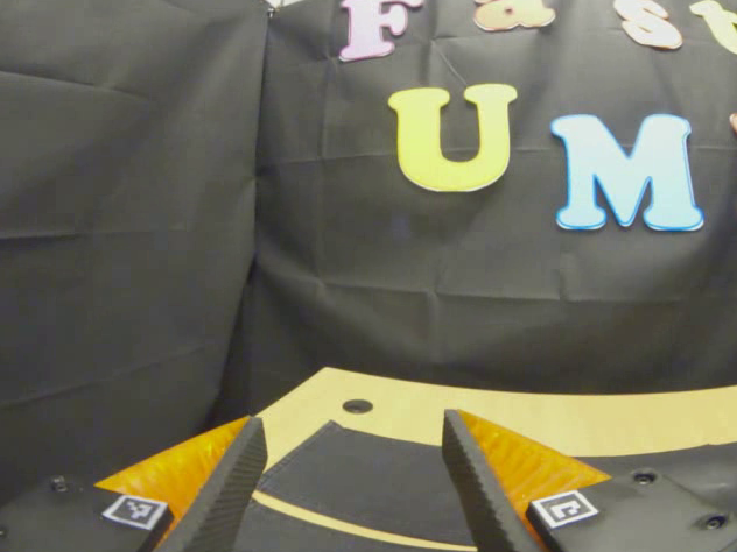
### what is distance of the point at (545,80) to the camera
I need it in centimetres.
Looks like 80.0cm.

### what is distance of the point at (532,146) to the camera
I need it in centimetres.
Looks like 86.1cm.

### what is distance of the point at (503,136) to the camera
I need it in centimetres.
Looks like 88.7cm.

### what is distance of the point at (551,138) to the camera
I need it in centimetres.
Looks like 83.4cm.

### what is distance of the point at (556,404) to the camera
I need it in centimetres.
Looks like 67.9cm.

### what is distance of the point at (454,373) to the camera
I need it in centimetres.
Looks like 104.2cm.

